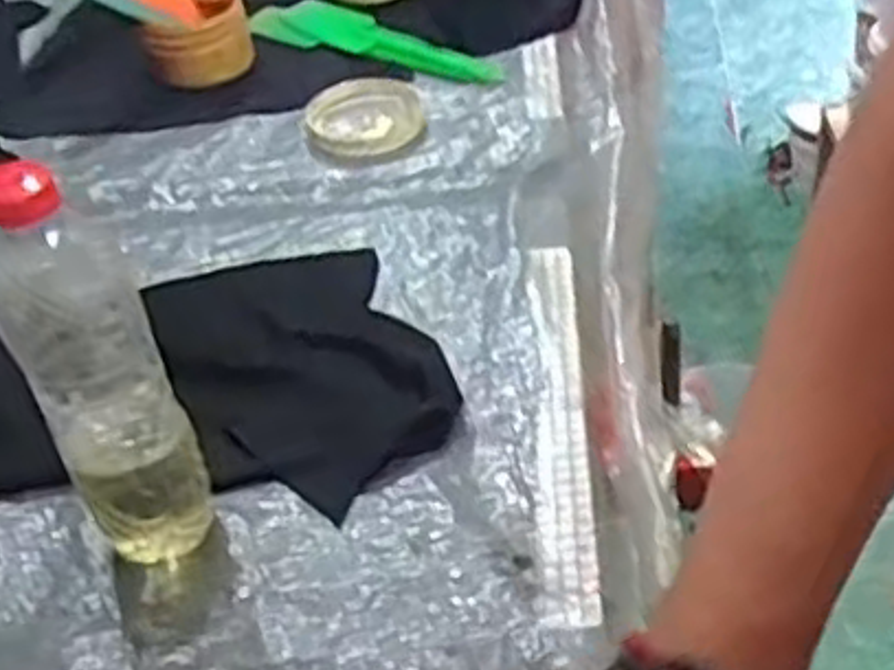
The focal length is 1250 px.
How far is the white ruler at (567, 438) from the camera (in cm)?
74.6
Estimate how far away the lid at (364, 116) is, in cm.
100.4
